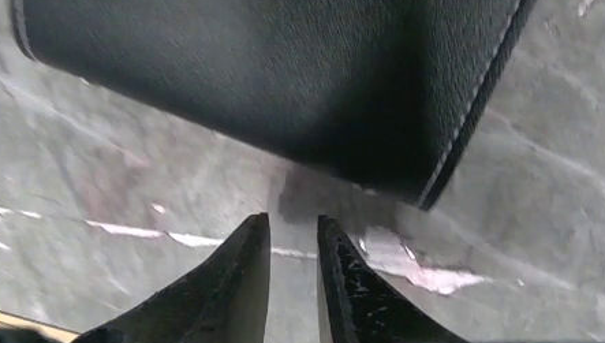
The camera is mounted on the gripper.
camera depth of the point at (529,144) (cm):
13.5
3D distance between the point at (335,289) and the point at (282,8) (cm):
5.5
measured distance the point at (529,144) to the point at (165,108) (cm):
8.5
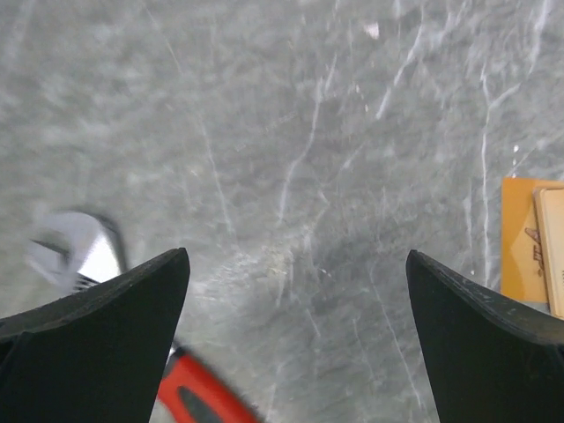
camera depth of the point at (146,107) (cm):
28.3
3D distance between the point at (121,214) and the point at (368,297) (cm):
17.9
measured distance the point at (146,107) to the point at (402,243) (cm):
20.7
